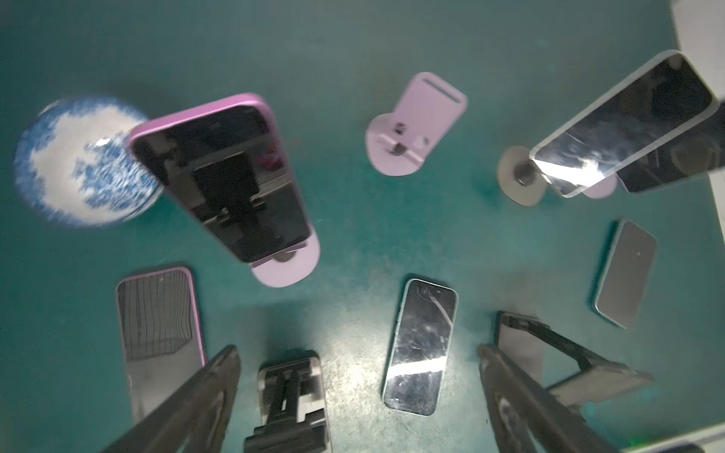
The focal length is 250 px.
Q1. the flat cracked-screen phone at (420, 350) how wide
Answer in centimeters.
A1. Just about 7.4 centimeters.

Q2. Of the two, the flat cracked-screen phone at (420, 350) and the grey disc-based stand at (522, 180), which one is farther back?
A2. the grey disc-based stand

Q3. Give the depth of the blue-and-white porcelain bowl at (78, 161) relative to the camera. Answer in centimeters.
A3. Looks like 25.8 centimeters.

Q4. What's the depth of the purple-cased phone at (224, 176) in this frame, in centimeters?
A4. Close to 15.6 centimeters.

